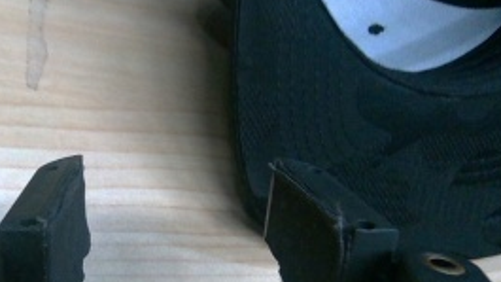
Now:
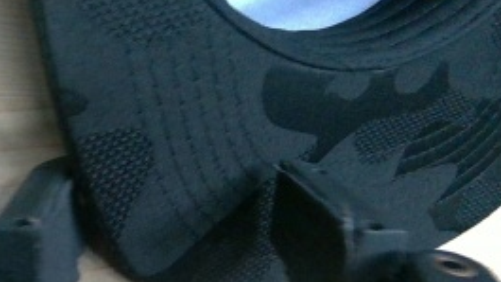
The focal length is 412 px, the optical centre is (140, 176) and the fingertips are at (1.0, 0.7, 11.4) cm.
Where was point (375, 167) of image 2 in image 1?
[434, 173]
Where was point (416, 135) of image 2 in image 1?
[472, 156]
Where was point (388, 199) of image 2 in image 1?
[443, 204]
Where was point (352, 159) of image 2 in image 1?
[417, 161]
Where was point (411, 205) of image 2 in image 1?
[461, 214]
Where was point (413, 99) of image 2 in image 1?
[472, 126]
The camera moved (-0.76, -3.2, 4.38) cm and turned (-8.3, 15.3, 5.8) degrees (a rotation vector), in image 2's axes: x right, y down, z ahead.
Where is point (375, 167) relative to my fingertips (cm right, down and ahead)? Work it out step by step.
Match in image 1: (434, 173)
Lens distortion: small
With the camera's turn undone = (434, 173) rotated by (8.3, -15.3, -5.8) degrees = (290, 96)
Disparity in x = 290 - 375 = -85 px
Pixels from centre = 290 - 140 = 150 px
Depth = (focal length × move right - pixels from centre × move ahead) / disparity = (412 × (-0.76) - 150 × 4.38) / (-85) = (-313.12 - 657) / (-85) = -970.12 / (-85) = 11.4 cm
Right of the camera = (x - centre x) × depth / focal length = (375 - 140) × 11.4 / 412 = 6.5 cm
Down from the camera = (y - centre y) × depth / focal length = (167 - 176) × 11.4 / 412 = -0.2 cm
From the fingertips = (right, down, depth) - fingertips = (6.5, -0.2, 11.4) - (1.0, 0.7, 11.4) = (5.5, -0.9, 0.0) cm
Is that point where the fingertips would close? no
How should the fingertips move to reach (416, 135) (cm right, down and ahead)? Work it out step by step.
Match in image 1: (472, 156)
Lens distortion: small
With the camera's turn undone = (472, 156) rotated by (8.3, -15.3, -5.8) degrees = (319, 79)
Disparity in x = 319 - 416 = -97 px
Pixels from centre = 319 - 140 = 179 px
Depth = (focal length × move right - pixels from centre × move ahead) / disparity = (412 × (-0.76) - 179 × 4.38) / (-97) = (-313.12 - 784.02) / (-97) = -1097.14 / (-97) = 11.3 cm
Right of the camera = (x - centre x) × depth / focal length = (416 - 140) × 11.3 / 412 = 7.6 cm
Down from the camera = (y - centre y) × depth / focal length = (135 - 176) × 11.3 / 412 = -1.1 cm
From the fingertips = (right, down, depth) - fingertips = (7.6, -1.1, 11.3) - (1.0, 0.7, 11.4) = (6.6, -1.8, -0.1) cm
Is that point where the fingertips would close? no
